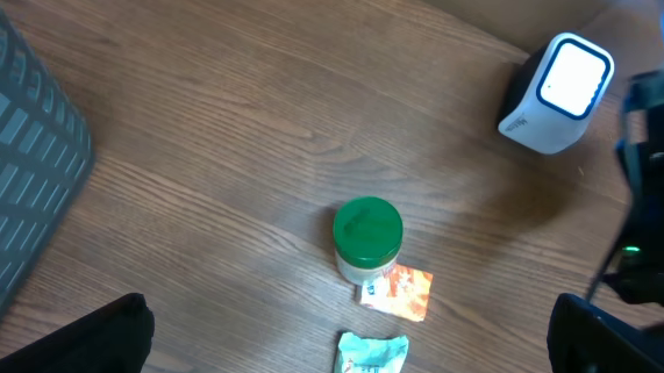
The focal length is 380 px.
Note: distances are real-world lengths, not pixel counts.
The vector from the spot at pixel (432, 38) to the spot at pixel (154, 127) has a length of 15 inches.
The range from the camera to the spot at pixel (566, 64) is 18 inches.
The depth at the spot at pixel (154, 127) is 17 inches.
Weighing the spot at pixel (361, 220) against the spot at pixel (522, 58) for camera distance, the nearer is the spot at pixel (361, 220).
